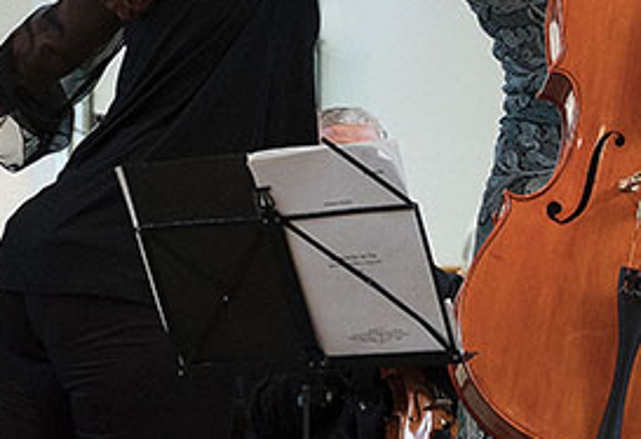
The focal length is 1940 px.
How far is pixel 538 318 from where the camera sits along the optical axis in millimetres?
2174

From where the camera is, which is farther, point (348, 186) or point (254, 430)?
point (254, 430)

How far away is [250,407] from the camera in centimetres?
429

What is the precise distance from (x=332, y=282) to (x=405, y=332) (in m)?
0.10

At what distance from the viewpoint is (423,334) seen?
2113mm

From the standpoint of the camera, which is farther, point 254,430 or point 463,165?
point 463,165

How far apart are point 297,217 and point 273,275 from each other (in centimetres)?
9

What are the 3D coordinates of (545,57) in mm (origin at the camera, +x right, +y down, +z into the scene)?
(279, -201, 2407)

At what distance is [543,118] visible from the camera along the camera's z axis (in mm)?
2496

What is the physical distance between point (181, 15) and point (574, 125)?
48 centimetres

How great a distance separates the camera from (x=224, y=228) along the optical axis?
209cm

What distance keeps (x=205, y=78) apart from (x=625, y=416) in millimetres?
588

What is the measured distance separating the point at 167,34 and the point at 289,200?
0.22m

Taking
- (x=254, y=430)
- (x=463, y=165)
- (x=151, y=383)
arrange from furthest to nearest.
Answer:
(x=463, y=165), (x=254, y=430), (x=151, y=383)

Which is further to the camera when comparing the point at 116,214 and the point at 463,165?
the point at 463,165

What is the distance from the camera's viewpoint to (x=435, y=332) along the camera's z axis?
2.10 meters

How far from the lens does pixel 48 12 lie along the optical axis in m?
2.19

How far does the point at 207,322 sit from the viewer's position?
6.72ft

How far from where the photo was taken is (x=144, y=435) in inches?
79.1

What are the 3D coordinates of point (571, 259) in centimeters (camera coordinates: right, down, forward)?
(28, 4, 218)

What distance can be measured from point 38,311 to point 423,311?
41 cm

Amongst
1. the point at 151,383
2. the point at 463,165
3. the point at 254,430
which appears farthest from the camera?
the point at 463,165

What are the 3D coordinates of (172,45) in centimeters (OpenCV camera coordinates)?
(-16, -18, 205)
